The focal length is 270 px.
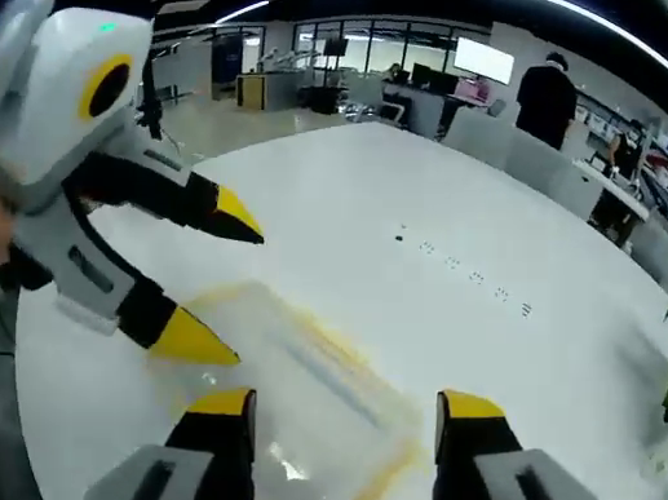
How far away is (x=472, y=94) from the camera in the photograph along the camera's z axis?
2.230 m

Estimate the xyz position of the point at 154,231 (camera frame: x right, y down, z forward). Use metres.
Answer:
(-0.289, -0.032, 0.367)

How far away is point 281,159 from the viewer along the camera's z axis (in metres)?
0.601

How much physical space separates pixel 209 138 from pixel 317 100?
2239 mm

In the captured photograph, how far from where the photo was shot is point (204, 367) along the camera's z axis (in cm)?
21.6

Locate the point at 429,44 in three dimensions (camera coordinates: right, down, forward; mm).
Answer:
(1851, -4152, 4030)

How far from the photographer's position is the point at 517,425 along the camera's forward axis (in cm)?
17.6

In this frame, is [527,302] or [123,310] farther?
[527,302]

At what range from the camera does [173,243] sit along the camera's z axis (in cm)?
34.8

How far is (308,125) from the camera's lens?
3.695 metres

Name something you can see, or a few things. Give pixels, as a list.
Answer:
- clear plastic food container [296, 401]

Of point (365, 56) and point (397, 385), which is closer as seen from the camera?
point (397, 385)

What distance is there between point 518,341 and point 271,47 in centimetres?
664.2

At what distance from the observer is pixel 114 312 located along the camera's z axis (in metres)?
0.084

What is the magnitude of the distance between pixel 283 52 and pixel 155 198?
5890 millimetres

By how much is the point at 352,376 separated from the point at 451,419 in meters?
0.159

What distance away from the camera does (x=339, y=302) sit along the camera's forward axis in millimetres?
291

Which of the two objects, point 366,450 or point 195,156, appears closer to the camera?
point 366,450
